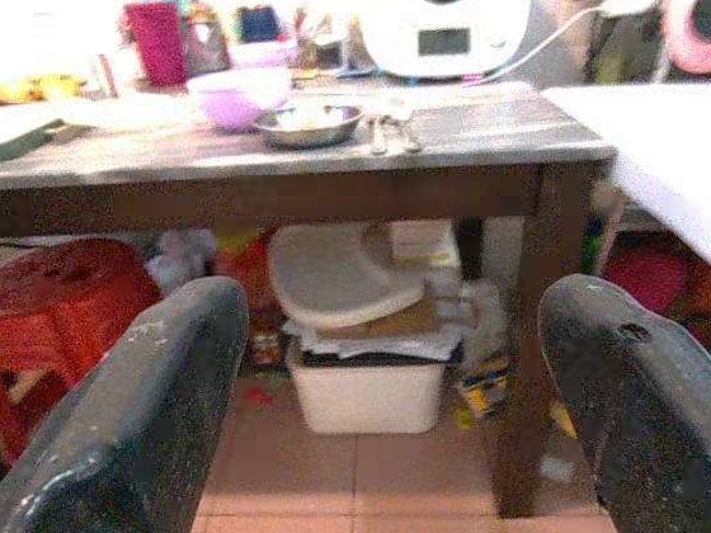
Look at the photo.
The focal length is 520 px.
### Give me the range from the camera to the white bin near <366, 354>.
Around 100.8 centimeters.

### Checking: how far is the spot at <15, 97> from my camera right now?
I'd say 88.8 centimeters.

### Taking the white appliance near <441, 22> as the reference, how far behind it is the spot at <488, 316> in depth?
The spot at <488, 316> is 19.7 centimeters farther back.

### When you look at this picture and think about how far things are from the camera, which would you say is nearer, the red stool near <59, 302> or the spot at <22, 127>?
It looks like the spot at <22, 127> is nearer.

### What's the depth to the purple bowl near <238, 95>?
It's 64.0 centimeters away.

### distance from the purple bowl near <238, 95> to the spot at <582, 397>?
Estimated: 62.9 centimeters.

